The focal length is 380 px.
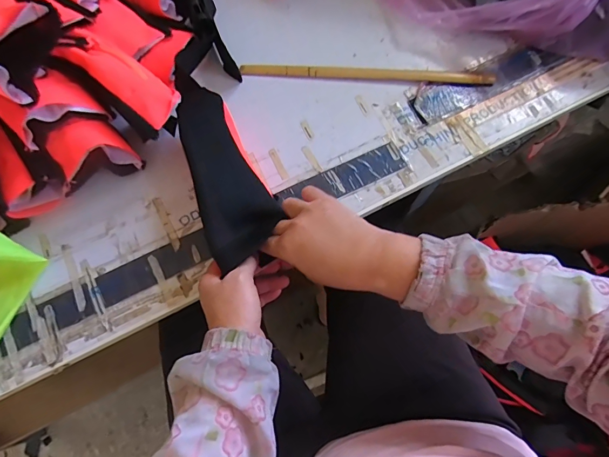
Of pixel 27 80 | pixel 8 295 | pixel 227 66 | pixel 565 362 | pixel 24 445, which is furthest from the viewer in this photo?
pixel 24 445

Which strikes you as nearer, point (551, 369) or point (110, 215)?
point (551, 369)

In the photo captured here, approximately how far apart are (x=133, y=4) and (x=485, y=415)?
0.650m

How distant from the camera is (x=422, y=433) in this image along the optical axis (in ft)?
1.239

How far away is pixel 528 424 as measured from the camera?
694 millimetres

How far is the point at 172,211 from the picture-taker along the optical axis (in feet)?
1.518

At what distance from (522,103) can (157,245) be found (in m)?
0.497

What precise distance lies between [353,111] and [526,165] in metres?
0.798

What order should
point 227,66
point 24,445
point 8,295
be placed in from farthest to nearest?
point 24,445 > point 227,66 > point 8,295

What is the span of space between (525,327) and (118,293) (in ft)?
1.332

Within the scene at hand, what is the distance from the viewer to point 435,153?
48.3cm

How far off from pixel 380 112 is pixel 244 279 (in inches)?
11.32

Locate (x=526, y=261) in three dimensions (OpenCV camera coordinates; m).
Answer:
(0.180, 0.027, 0.311)

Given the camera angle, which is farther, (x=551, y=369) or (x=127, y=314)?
(x=127, y=314)

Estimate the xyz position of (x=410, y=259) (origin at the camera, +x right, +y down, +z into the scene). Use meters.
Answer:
(0.090, 0.026, 0.324)

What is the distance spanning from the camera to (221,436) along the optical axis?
0.294 m

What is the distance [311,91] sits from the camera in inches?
20.10

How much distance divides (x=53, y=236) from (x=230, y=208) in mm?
222

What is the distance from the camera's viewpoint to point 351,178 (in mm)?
472

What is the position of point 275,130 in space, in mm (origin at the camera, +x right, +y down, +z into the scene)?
(-38, -127, 494)

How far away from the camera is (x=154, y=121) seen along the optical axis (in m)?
0.414

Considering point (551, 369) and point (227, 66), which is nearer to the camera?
point (551, 369)

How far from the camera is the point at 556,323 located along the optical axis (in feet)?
0.942
